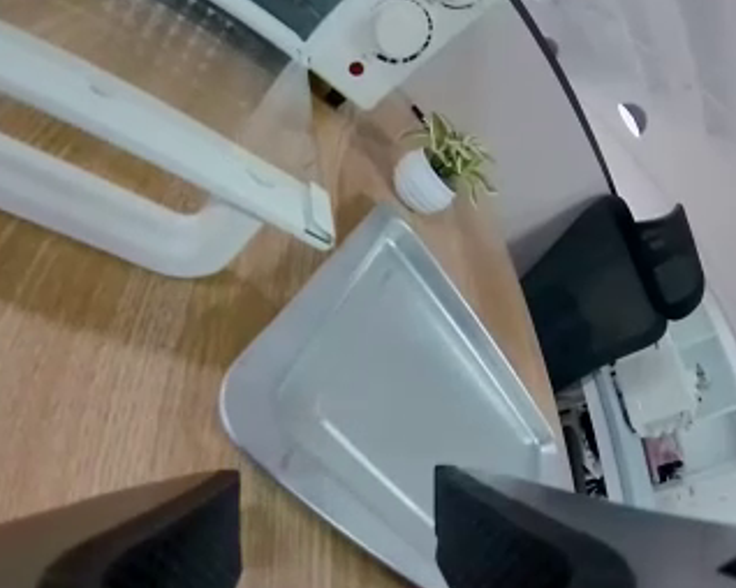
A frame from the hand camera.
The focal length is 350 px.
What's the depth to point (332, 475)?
12.4 centimetres.
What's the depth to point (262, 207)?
10.1 centimetres.
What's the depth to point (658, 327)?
91.3 centimetres.
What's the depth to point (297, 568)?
10.6 centimetres.
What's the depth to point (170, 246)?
11.1 centimetres.
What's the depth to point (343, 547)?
12.4 centimetres.
